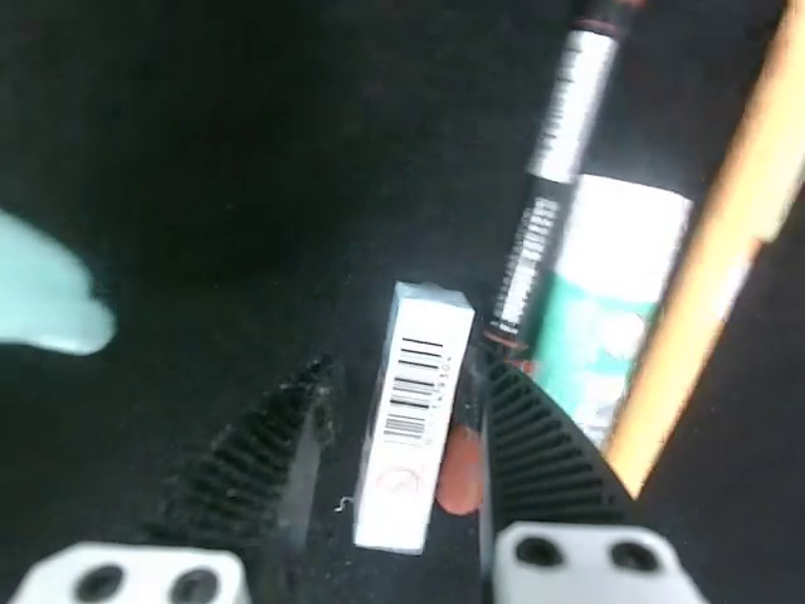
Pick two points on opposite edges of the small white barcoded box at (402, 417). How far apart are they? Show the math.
True span ~ 1.7 cm
Edge pixels: (373, 412), (447, 427)
Apparent span = sqrt((447 - 373)**2 + (427 - 412)**2) = 76 px
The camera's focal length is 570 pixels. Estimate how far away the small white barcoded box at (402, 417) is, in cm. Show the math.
Depth = focal length * true span / apparent span = 570 * 1.7 / 76 = 12.8 cm
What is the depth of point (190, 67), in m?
0.116
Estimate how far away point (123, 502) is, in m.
0.145
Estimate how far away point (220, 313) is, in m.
0.130
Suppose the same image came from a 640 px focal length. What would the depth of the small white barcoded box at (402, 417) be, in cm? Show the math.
Depth = focal length * true span / apparent span = 640 * 1.7 / 76 = 14.3 cm
